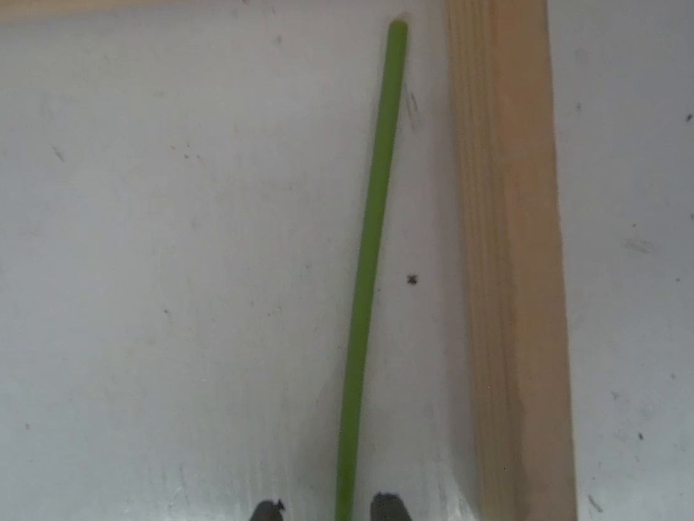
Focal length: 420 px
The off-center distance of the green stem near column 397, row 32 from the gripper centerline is 2.3 cm right.
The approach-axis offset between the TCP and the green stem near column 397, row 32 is 5.7 cm.
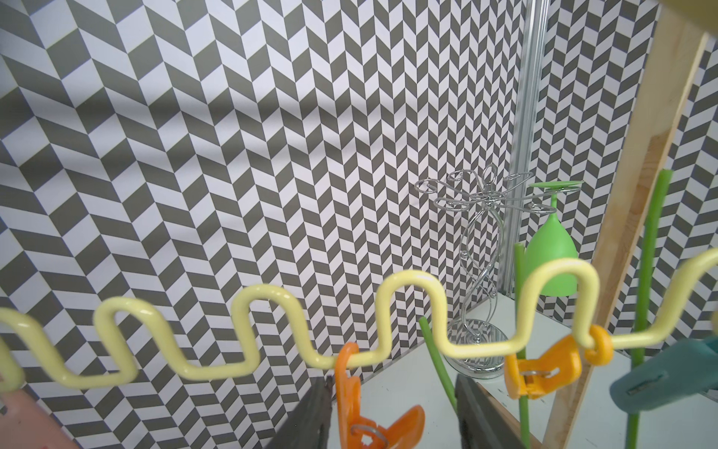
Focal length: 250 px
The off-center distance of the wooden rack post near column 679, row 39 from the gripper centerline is 20.3 cm right.
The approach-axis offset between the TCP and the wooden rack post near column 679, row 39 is 14.8 cm.
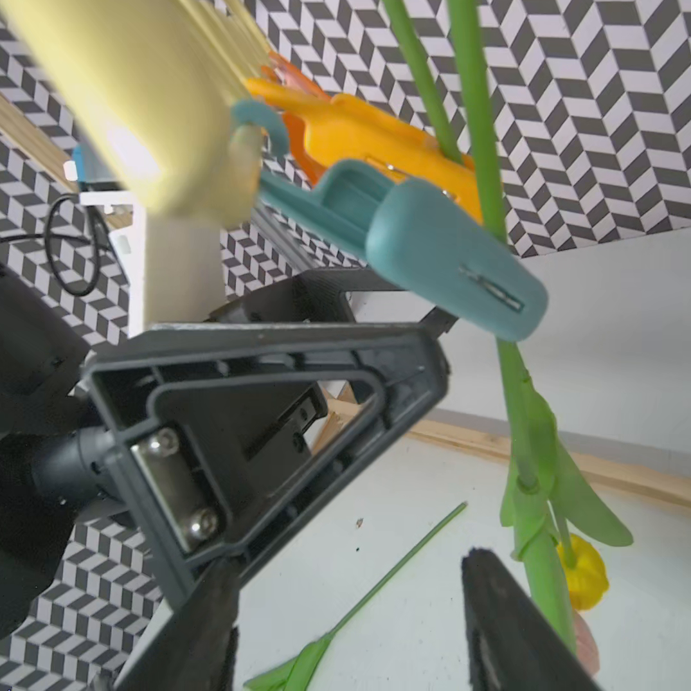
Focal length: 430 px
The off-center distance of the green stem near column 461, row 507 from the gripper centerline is 12.5 cm right.
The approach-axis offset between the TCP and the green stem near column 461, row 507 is 22.4 cm.
